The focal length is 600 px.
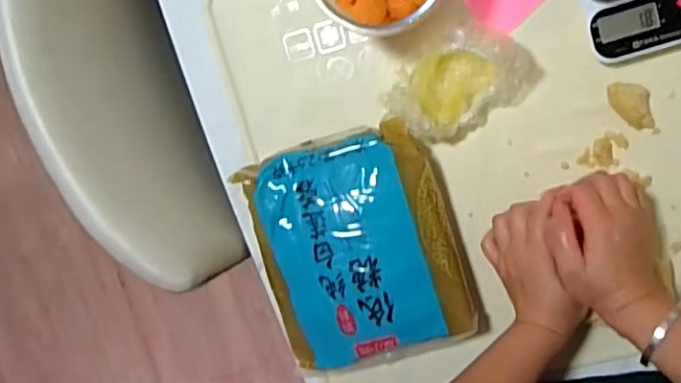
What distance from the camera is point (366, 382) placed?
2.129 ft

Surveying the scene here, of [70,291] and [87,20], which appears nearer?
[87,20]

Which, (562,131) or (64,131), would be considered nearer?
(562,131)

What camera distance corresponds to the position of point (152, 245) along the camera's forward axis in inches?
24.43

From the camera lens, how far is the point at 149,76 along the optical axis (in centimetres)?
68.6

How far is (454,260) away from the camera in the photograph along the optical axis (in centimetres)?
57.6

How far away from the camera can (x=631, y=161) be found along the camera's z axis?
55.6 centimetres

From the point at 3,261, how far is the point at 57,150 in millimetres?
1117

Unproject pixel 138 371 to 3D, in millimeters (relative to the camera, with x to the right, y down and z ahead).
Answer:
(-496, 451, 1559)

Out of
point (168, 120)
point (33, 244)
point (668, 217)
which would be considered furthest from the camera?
point (33, 244)

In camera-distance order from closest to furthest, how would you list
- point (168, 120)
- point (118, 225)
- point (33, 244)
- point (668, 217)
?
point (668, 217)
point (118, 225)
point (168, 120)
point (33, 244)

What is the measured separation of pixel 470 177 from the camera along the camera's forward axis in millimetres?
595

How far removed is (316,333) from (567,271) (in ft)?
0.863

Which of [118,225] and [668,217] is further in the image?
[118,225]

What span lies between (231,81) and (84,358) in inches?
47.51

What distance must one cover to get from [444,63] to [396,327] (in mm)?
262

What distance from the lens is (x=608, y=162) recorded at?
559 mm

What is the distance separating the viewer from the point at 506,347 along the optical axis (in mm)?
495

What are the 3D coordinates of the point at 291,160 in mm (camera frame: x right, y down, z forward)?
(-46, -30, 592)

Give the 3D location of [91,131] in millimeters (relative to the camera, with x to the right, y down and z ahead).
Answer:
(-252, -62, 646)

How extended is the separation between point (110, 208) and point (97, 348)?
1087mm

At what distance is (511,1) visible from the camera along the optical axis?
1.835ft

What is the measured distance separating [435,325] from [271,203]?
201 millimetres
